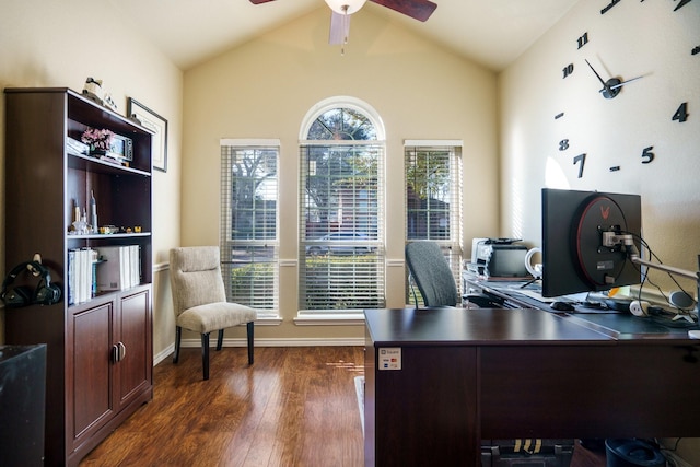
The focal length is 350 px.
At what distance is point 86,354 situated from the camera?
188 cm

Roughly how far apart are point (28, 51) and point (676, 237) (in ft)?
11.5

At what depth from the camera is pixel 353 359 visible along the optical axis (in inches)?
128

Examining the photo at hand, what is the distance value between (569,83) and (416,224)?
177 cm

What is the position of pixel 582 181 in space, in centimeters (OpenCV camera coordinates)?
(162, -37, 243)

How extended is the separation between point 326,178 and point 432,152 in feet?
3.79

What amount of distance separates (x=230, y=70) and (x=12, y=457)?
3.40 meters

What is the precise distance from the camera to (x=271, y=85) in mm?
3574

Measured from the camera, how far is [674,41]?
1.76m

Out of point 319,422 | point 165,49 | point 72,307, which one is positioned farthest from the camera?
point 165,49

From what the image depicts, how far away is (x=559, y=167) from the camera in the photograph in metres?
2.70

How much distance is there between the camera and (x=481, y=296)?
250 centimetres

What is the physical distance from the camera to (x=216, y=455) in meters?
1.90

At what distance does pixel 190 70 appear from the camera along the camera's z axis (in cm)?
356

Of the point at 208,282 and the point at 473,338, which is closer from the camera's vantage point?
the point at 473,338

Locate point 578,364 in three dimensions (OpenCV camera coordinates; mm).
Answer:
(784, 451, 1198)

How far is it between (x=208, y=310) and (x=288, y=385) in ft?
3.05

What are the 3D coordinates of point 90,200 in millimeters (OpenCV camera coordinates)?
(-1703, -215, 2285)

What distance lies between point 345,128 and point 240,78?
1179 millimetres

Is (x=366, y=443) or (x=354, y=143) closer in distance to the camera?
(x=366, y=443)

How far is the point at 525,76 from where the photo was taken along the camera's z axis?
3.18 m

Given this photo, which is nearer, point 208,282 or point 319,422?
point 319,422

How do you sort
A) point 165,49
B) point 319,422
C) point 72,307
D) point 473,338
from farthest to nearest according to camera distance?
point 165,49
point 319,422
point 72,307
point 473,338
